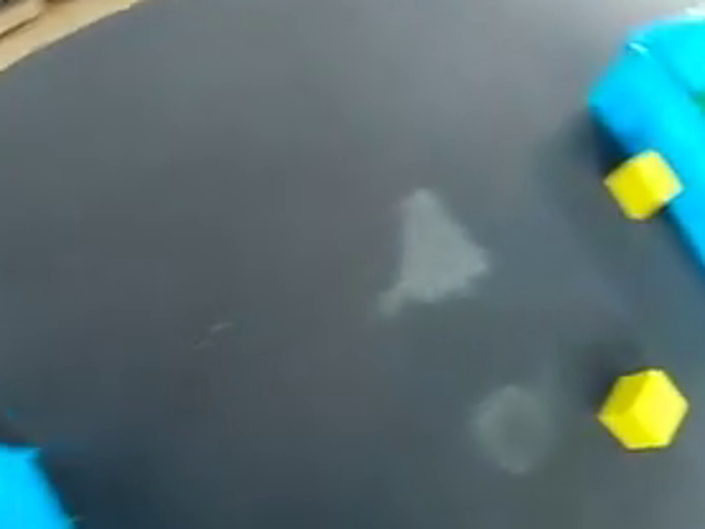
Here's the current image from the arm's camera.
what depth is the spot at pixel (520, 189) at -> About 310 mm.
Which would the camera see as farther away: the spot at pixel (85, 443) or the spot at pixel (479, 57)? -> The spot at pixel (479, 57).
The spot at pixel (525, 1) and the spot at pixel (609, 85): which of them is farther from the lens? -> The spot at pixel (525, 1).
